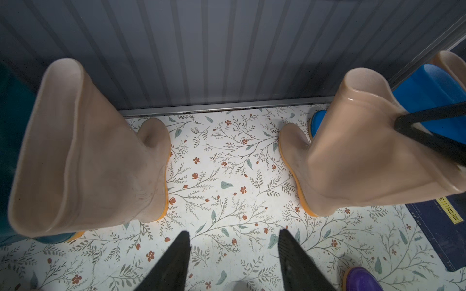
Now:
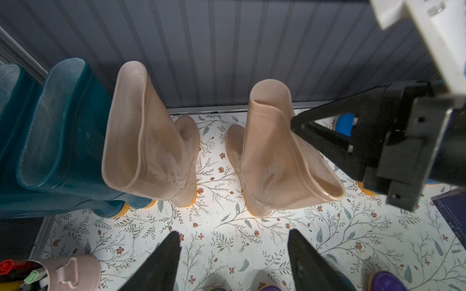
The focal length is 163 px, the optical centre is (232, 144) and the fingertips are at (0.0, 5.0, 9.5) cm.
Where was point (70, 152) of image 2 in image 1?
out of view
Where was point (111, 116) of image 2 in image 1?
[30, 132]
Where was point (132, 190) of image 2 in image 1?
[58, 231]
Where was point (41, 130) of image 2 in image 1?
out of view
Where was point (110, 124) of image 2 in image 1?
[27, 144]
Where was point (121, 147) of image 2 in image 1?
[46, 172]
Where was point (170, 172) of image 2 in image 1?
[126, 188]
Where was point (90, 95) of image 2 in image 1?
[6, 104]
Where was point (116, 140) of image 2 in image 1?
[39, 163]
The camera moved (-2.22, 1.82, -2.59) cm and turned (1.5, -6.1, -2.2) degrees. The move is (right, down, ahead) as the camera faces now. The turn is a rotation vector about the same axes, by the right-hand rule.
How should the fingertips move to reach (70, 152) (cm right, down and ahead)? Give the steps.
Same point in image 1: out of view, so can't triangulate
Estimated depth ≈ 17.6 cm
Right of the camera = (x - centre x) × depth / focal length = (70 - 232) × 17.6 / 163 = -17.5 cm
Down from the camera = (y - centre y) × depth / focal length = (152 - 144) × 17.6 / 163 = 0.9 cm
From the fingertips = (right, down, depth) - fingertips = (-17.5, 0.9, 17.6) - (0.0, 5.0, 9.5) = (-17.5, -4.1, 8.1) cm
Between the fingers? no
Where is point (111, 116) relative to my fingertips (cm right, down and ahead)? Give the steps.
Same point in image 1: (30, 132)
Lens distortion: small
Without the rotation = (30, 132) rotated by (-1.5, 6.1, 2.2) degrees = (70, 131)
Shift in x = 70 - 111 = -41 px
Pixels from centre = 70 - 232 = -162 px
Depth = (focal length × move right - pixels from centre × move ahead) / shift = (163 × (-2.22) - (-162) × (-2.59)) / (-41) = (-361.86 - 419.58) / (-41) = -781.44 / (-41) = 19.1 cm
Right of the camera = (x - centre x) × depth / focal length = (111 - 232) × 19.1 / 163 = -14.2 cm
Down from the camera = (y - centre y) × depth / focal length = (116 - 144) × 19.1 / 163 = -3.3 cm
From the fingertips = (right, down, depth) - fingertips = (-14.2, -3.3, 19.1) - (0.0, 5.0, 9.5) = (-14.2, -8.3, 9.6) cm
Between the fingers? no
